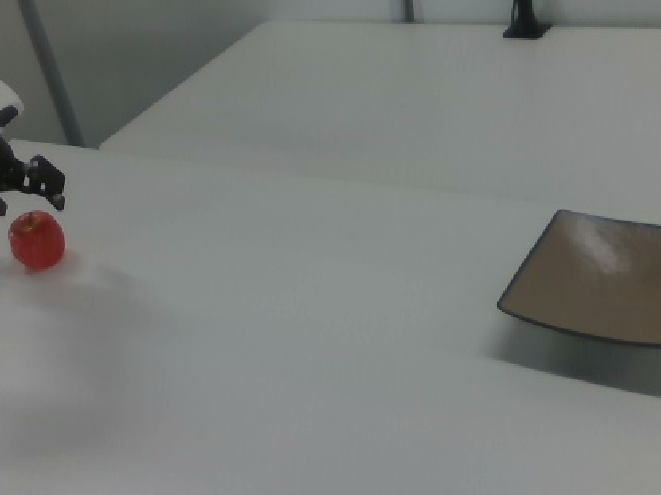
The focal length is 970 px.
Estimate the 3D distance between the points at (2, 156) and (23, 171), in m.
0.041
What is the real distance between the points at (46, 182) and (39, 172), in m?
0.022
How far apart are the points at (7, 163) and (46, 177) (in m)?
0.056
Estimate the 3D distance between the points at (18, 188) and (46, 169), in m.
0.049
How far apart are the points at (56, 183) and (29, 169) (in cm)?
4.5
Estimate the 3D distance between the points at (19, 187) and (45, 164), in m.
0.048
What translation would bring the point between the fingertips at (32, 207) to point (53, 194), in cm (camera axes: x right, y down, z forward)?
4.3, -1.7, -4.6
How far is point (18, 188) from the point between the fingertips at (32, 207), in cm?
8.0
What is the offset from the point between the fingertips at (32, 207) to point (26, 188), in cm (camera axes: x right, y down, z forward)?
1.4, -2.4, -7.5
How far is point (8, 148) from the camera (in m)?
1.288
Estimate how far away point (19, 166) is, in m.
1.305
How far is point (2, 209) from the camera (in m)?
1.399
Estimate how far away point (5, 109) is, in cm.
123.0
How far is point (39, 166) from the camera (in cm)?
129.7
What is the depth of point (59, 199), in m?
1.363
